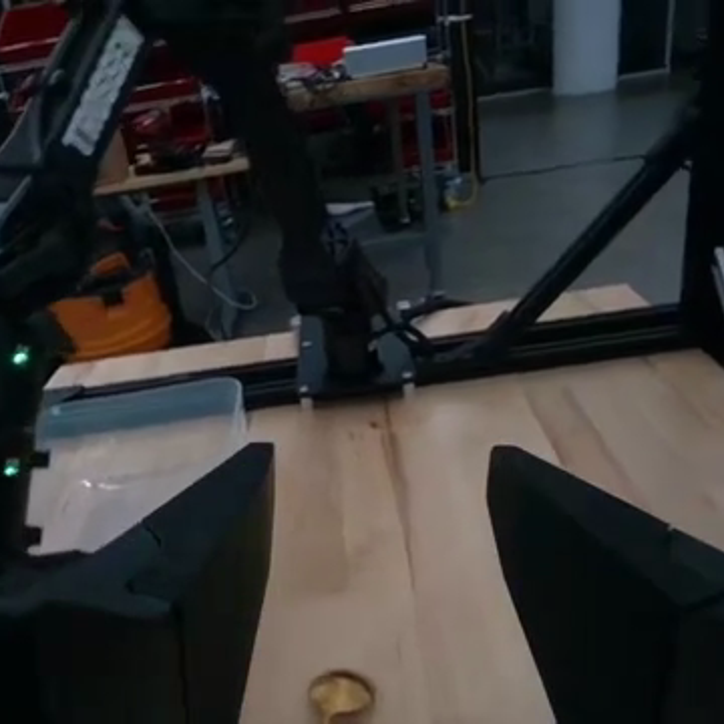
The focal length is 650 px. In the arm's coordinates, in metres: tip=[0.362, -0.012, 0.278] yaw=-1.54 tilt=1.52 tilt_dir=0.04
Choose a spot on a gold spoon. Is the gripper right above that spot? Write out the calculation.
Gold spoon: pixel (340, 694)
Where the gripper would land: below the image
Gap right in the image ≈ -0.047 m
Gap up in the image ≈ 0.183 m
Image right, in the arm's axes = (cos(yaw), sin(yaw)) = (cos(-1.54), sin(-1.54)) = (0.031, -1.000)
Image up, in the arm's axes = (-sin(yaw), cos(yaw)) = (1.000, 0.031)
Move = gap right × image right + gap up × image up = -0.047 × (0.031, -1.000) + 0.183 × (1.000, 0.031) = (0.182, 0.053) m
New position = tip + move = (0.362, -0.012) + (0.182, 0.053) = (0.544, 0.041) m
Length of the move = √(0.182² + 0.053²) = 0.190 m
Lined up (within 0.02 m)? 0.190 ≥ 0.02, so no
